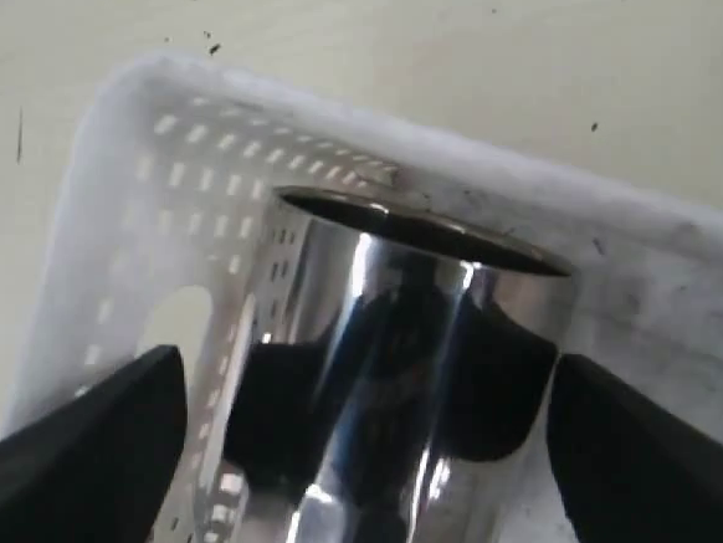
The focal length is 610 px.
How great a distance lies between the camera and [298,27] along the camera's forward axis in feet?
0.57

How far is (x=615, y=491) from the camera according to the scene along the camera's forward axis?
0.240 feet

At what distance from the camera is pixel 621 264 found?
137 millimetres

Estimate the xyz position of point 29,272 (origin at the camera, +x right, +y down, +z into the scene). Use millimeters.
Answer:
(-130, 0, 240)

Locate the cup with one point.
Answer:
(415, 341)

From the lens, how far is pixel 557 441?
8.6 centimetres

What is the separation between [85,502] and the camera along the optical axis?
0.07m

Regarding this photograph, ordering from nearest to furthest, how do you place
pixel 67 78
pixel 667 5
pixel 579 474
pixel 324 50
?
1. pixel 579 474
2. pixel 667 5
3. pixel 324 50
4. pixel 67 78

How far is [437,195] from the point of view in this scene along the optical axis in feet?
0.51

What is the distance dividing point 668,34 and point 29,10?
0.22 m

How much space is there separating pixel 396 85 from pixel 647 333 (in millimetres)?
86

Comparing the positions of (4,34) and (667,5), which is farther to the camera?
(4,34)

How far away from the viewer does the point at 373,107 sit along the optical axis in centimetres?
16.4

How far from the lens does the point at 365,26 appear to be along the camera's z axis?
0.16 metres

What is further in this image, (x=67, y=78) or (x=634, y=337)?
(x=67, y=78)

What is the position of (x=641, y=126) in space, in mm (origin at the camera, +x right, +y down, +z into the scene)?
(61, -32, 134)

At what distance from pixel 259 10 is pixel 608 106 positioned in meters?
0.10
